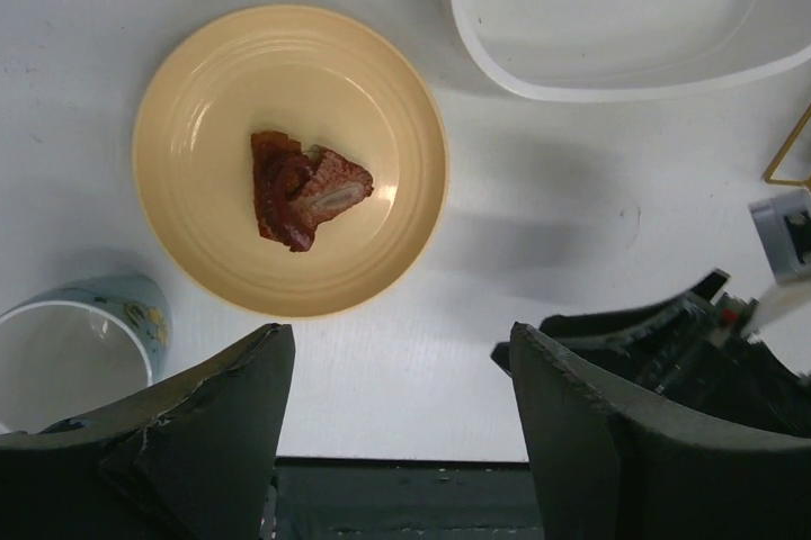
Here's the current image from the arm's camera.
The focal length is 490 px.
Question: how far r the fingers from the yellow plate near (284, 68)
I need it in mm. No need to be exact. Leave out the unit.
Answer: 239

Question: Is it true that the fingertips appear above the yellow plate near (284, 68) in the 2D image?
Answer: No

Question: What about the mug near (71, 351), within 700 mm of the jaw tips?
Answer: Yes

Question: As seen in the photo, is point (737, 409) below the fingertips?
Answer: Yes

